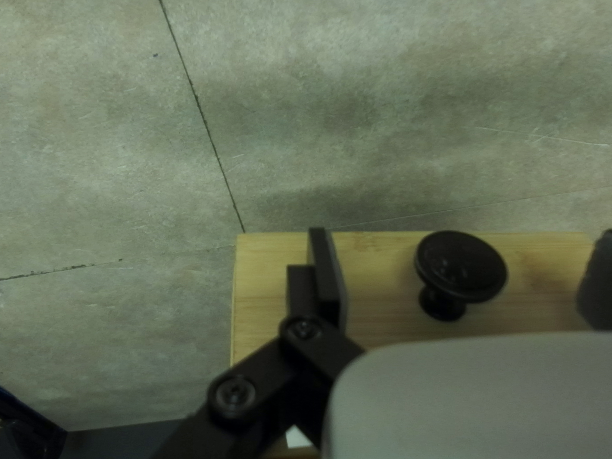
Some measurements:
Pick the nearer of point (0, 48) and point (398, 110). Should be point (0, 48).
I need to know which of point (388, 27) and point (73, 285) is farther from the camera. Point (73, 285) is the farther one.
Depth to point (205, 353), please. Approximately 44.1 cm.
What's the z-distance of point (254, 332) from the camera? Depth: 16.5 cm.
